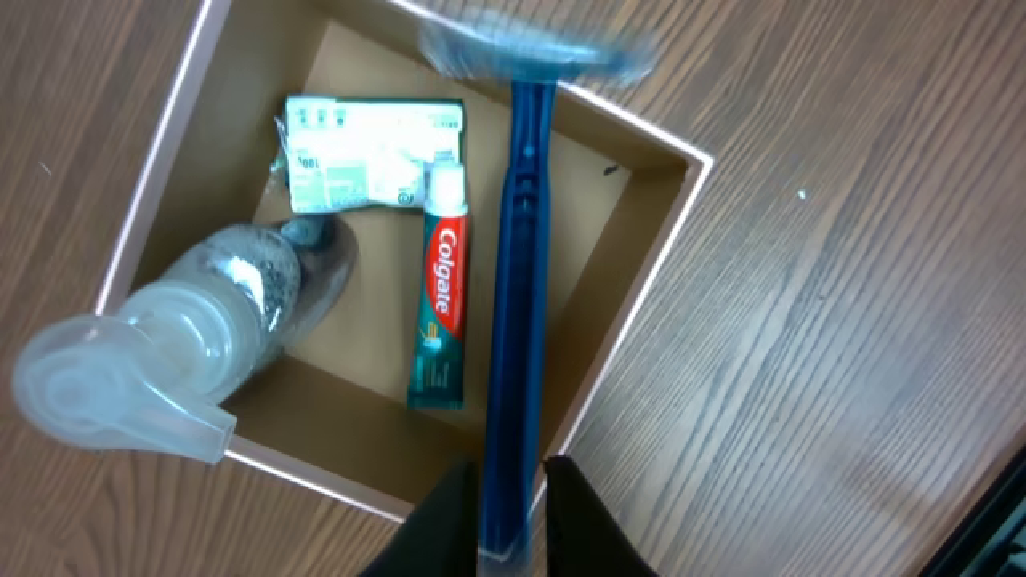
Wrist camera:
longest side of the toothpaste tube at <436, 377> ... 13.9 centimetres
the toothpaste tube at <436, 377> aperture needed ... 2.3 centimetres
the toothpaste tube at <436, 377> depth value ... 29.5 centimetres
